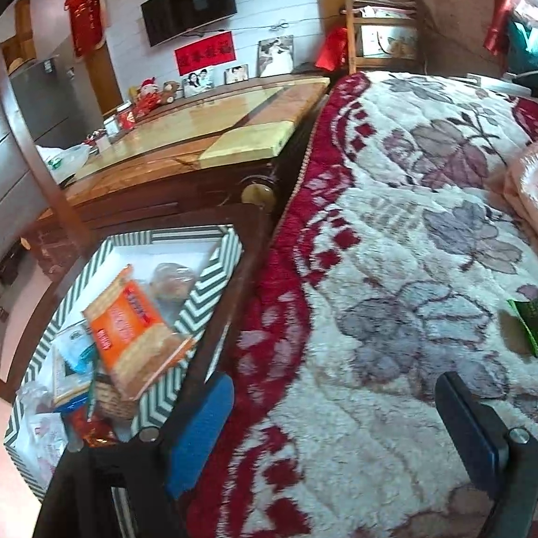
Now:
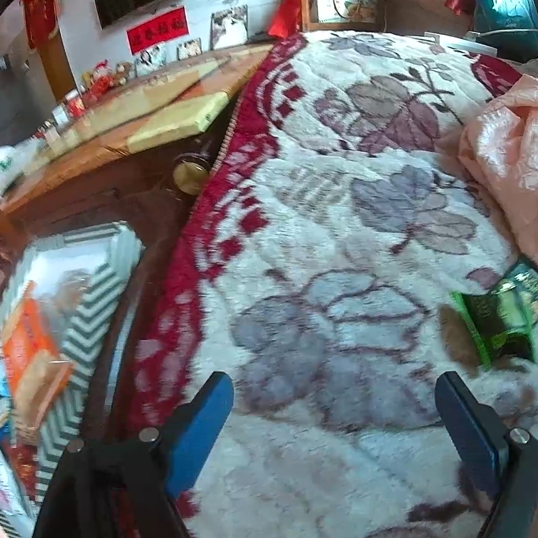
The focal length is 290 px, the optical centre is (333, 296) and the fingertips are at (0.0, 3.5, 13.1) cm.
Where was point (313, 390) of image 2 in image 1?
[414, 367]
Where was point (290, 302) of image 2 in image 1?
[387, 303]
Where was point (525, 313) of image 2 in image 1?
out of view
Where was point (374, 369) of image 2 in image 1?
[456, 354]
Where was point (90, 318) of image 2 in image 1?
[198, 304]
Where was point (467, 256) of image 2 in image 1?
[516, 275]
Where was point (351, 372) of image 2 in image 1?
[441, 354]
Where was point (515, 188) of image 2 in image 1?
out of view
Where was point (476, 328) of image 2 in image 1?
[527, 326]
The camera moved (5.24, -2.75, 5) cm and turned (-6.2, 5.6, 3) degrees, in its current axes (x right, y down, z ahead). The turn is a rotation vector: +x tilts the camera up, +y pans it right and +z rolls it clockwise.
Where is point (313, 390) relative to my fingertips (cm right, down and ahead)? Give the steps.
In image 1: (414, 367)
Lens distortion: too large to triangulate
Depth ≈ 15.9 cm
Right of the camera = (x - centre x) · depth / focal length = (313 - 333) · 15.9 / 290 = -1.1 cm
Down from the camera = (y - centre y) · depth / focal length = (390 - 296) · 15.9 / 290 = 5.2 cm
From the fingertips = (right, down, depth) - fingertips = (-1.1, 5.2, 15.9) - (0.0, 3.5, 13.1) = (-1.1, 1.7, 2.8) cm
Is that point where the fingertips would close? no
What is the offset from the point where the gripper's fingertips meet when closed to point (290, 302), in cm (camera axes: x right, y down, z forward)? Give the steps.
In image 1: (387, 303)
Lens distortion: small
Corrected for the turn = (387, 303) rotated by (6.2, -5.6, -3) degrees = (358, 270)
Disparity in x = 358 - 290 = 68 px
Pixels from centre = 358 - 333 = 25 px
Depth = (focal length · move right - pixels from centre · move ahead) / disparity = (290 · 5.24 - 25 · 5) / 68 = (1519.6 - 125) / 68 = 1394.6 / 68 = 20.5 cm
Right of the camera = (x - centre x) · depth / focal length = (290 - 333) · 20.5 / 290 = -3.0 cm
Down from the camera = (y - centre y) · depth / focal length = (302 - 296) · 20.5 / 290 = 0.4 cm
From the fingertips = (right, down, depth) - fingertips = (-3.0, 0.4, 20.5) - (0.0, 3.5, 13.1) = (-3.0, -3.1, 7.4) cm
Is that point where the fingertips would close? no
